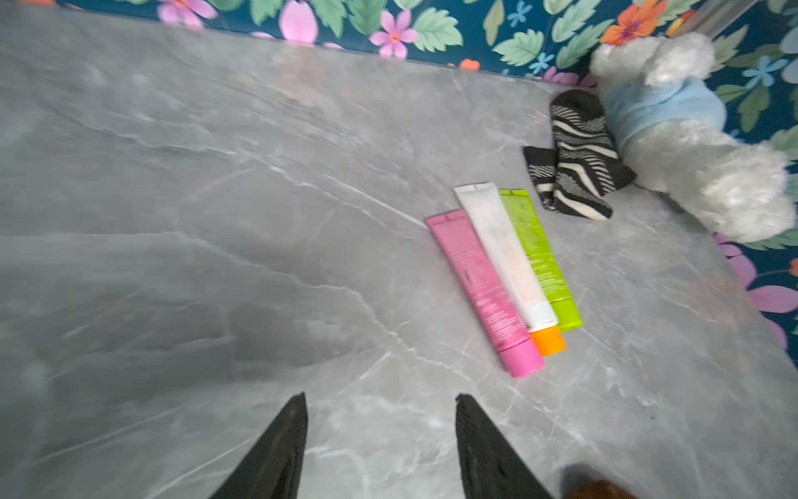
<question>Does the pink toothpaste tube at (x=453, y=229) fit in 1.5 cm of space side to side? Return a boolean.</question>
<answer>false</answer>
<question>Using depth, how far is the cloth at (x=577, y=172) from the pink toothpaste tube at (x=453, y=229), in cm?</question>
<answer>About 19.7 cm.</answer>
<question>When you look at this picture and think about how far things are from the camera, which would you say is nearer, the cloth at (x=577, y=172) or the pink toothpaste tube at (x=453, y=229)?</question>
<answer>I'd say the pink toothpaste tube.</answer>
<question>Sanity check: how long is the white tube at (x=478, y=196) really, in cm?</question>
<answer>around 15.4 cm</answer>
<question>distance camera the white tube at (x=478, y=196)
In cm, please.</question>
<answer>It's 29.7 cm away.</answer>
